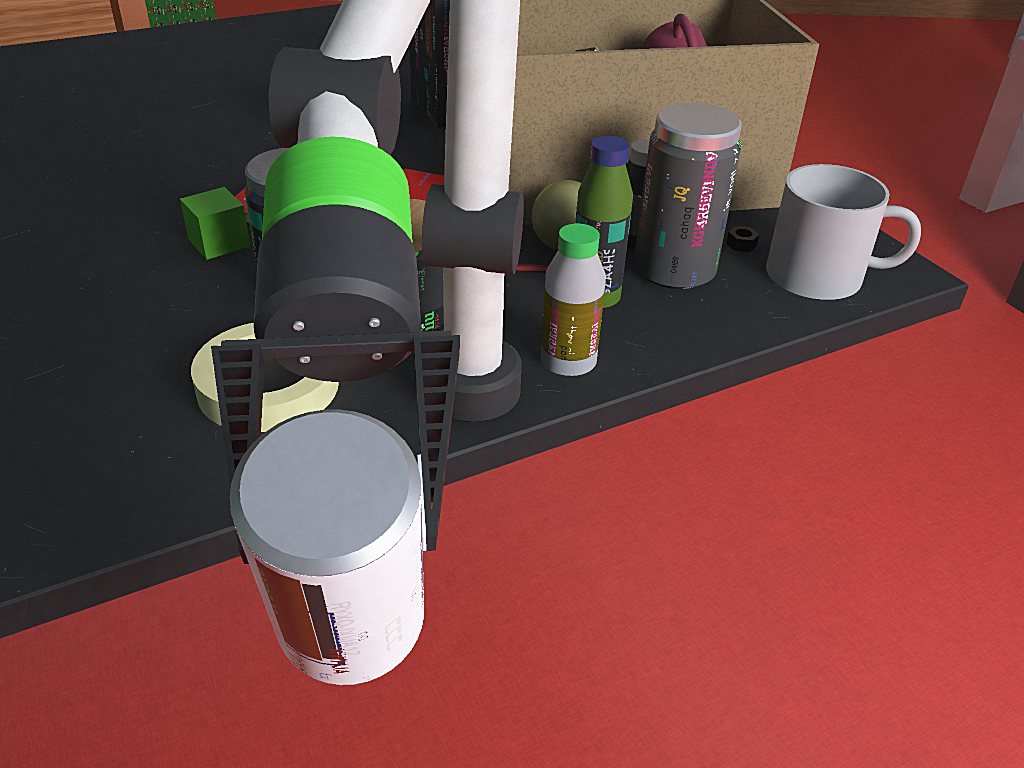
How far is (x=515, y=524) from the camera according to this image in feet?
5.220

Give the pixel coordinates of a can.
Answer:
[334,542]

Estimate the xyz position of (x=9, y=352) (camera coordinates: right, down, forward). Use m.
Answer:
(-0.403, -0.025, 0.756)

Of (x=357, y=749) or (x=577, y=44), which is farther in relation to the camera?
(x=357, y=749)

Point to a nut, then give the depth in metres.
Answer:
[742, 239], 0.905 metres

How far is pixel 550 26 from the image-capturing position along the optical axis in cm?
101.8

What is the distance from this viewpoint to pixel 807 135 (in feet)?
9.384

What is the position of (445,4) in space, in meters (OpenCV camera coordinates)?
(-0.073, -0.415, 1.030)

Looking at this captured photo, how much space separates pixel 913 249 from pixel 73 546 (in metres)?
0.718

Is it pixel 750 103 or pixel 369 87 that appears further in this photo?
pixel 750 103

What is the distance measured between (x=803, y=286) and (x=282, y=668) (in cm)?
92.9

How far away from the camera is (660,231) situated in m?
0.824

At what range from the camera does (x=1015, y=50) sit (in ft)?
7.550

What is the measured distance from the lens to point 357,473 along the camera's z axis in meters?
0.330

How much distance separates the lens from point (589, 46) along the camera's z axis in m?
1.041

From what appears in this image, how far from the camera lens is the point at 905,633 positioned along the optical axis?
144.1 centimetres

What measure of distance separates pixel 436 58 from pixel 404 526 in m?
0.850

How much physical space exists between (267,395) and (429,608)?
0.837 m
